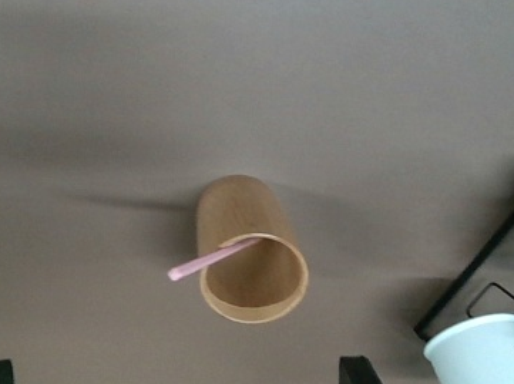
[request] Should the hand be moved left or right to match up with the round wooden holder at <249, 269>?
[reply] Easy: right.
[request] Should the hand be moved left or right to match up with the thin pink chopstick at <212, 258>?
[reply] Easy: right.
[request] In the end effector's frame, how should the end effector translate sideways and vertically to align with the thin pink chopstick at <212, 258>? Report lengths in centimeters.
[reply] It's 1.1 cm right and 3.6 cm down.
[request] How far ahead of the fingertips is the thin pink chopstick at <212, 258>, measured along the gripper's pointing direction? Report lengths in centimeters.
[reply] 23.4 cm in the pointing direction.
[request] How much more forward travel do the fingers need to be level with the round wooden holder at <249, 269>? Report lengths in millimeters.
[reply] 323 mm in the pointing direction.
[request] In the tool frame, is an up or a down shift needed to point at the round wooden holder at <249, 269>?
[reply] Go down.
